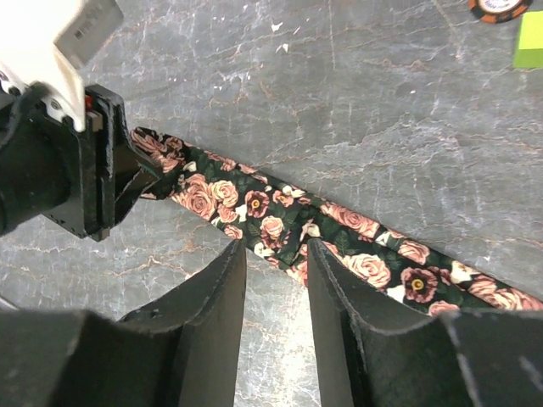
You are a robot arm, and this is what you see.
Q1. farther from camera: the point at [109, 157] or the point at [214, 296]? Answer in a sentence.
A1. The point at [109, 157] is deeper.

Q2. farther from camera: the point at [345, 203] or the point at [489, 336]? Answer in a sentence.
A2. The point at [345, 203] is deeper.

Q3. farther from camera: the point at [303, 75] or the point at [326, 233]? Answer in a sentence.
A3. The point at [303, 75] is deeper.

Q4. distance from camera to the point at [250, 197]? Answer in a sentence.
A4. I'd say 302 millimeters.

